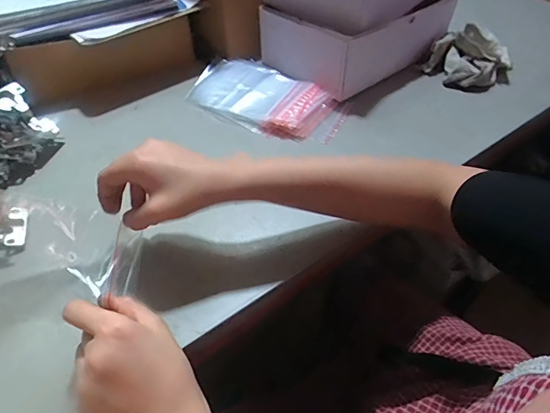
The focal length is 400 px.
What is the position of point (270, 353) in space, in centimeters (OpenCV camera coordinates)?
(-0.7, 25.1, 68.4)

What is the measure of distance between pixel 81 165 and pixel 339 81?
1.343 ft

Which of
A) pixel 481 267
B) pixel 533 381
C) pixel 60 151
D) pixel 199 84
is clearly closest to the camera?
pixel 533 381

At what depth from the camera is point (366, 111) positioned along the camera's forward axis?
653 mm

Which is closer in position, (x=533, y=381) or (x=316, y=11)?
(x=533, y=381)

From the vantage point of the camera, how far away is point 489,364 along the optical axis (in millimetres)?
516

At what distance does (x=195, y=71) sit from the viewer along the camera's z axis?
750 millimetres

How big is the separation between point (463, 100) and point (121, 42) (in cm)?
58.2

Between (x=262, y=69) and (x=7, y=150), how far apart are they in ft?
1.354

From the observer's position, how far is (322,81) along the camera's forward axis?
67.3 centimetres

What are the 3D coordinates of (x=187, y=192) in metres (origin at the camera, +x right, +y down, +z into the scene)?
(-0.083, -0.013, 0.378)

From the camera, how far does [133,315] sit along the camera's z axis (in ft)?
1.174

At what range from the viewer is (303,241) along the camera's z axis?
470 millimetres

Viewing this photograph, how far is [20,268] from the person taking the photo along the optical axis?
1.414ft

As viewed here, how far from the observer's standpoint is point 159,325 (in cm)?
35.5

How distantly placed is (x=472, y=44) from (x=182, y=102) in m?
0.511

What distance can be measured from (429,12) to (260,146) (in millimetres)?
374

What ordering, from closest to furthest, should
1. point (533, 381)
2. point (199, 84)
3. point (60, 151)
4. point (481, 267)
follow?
point (533, 381) < point (60, 151) < point (199, 84) < point (481, 267)

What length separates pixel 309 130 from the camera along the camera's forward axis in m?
0.587

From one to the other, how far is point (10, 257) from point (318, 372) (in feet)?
1.585

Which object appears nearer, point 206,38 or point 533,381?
point 533,381

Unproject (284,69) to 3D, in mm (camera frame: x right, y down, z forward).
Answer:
(18, -246, 721)

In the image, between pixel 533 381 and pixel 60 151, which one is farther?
pixel 60 151
